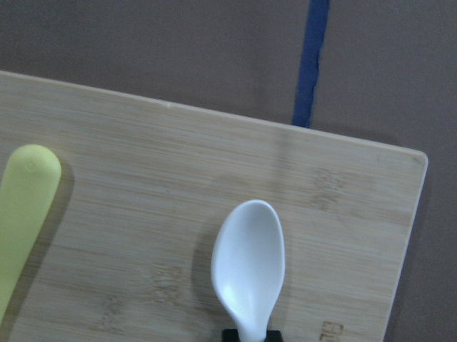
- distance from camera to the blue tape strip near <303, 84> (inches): 6.3
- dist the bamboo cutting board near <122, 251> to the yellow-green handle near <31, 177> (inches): 2.0
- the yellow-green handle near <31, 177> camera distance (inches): 5.6
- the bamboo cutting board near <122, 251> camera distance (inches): 6.0
